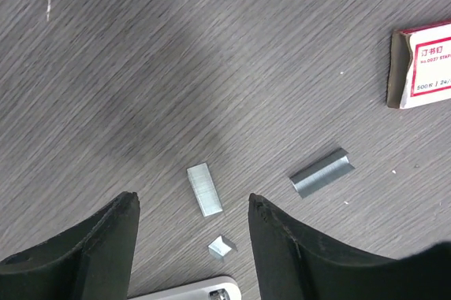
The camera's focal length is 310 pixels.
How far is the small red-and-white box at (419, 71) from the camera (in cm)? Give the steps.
Actual size ~ 3.9 cm
Edge pixels: (419, 27), (419, 105)
Apparent size = 105 - 27 = 78 px
Depth = focal length * actual size / apparent size = 310 * 3.9 / 78 = 15.5 cm
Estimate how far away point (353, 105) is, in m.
0.171
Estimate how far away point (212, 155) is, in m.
0.175
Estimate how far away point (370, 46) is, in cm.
15.8
